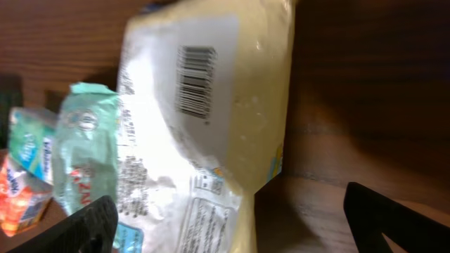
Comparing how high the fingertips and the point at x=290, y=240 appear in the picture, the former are higher.
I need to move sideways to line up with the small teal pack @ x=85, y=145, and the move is 3.6 inches left.
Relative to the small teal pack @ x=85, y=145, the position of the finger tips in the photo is lower.
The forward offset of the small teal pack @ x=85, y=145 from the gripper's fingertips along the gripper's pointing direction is 2.3 inches.
